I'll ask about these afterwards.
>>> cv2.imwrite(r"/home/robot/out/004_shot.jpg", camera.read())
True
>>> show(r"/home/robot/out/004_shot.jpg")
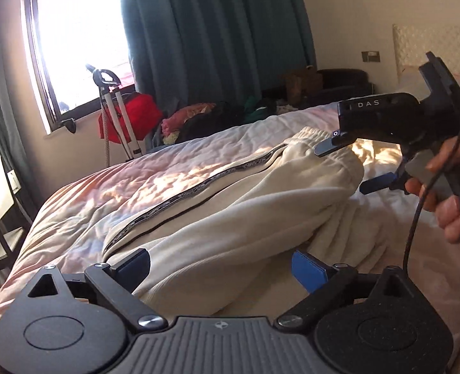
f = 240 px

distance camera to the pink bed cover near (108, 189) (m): 0.57
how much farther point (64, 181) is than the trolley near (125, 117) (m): 0.28
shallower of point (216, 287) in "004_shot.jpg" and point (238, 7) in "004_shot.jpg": point (216, 287) in "004_shot.jpg"
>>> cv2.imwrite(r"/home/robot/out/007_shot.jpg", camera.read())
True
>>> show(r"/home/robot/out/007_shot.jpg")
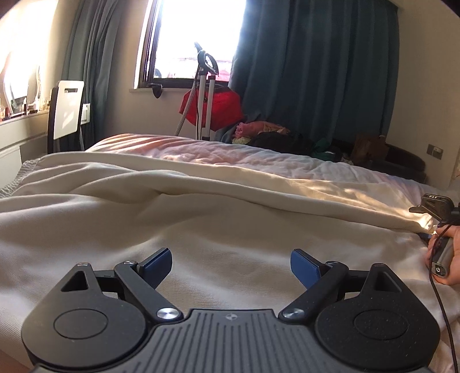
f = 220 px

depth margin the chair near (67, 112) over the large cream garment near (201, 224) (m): 0.71
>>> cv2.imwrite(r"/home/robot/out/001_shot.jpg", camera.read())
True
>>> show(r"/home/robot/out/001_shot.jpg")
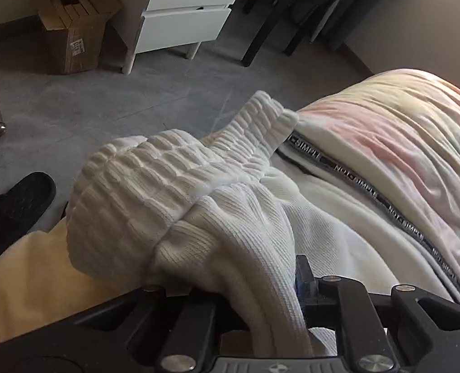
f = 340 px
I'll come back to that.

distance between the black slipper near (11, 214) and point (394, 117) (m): 0.85
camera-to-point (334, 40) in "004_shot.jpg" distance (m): 1.57
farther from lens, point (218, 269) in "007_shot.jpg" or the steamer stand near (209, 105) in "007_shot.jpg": steamer stand near (209, 105) in "007_shot.jpg"
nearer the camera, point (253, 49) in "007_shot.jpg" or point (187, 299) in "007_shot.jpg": point (187, 299) in "007_shot.jpg"
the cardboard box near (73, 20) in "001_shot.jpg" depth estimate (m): 0.86
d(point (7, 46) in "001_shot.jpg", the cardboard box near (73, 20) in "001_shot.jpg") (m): 0.34
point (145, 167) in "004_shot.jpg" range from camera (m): 0.67
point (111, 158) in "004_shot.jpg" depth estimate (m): 1.60
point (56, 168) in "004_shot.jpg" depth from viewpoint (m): 1.51
